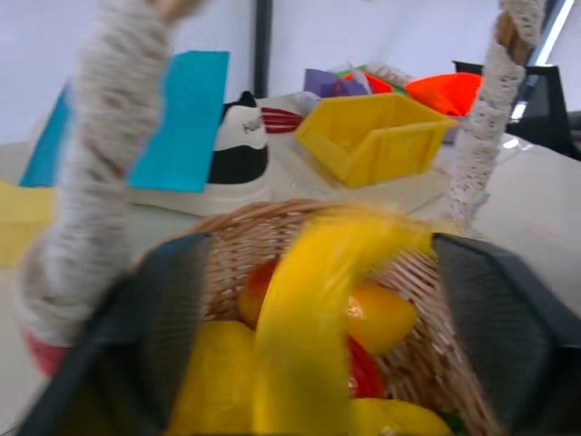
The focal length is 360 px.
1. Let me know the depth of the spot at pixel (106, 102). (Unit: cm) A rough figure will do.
6
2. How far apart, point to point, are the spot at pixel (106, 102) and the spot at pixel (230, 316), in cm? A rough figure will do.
19
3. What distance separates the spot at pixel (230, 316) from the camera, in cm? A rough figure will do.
23
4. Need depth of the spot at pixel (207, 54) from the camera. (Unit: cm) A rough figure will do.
34
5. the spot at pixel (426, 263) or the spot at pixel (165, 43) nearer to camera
spot at pixel (165, 43)
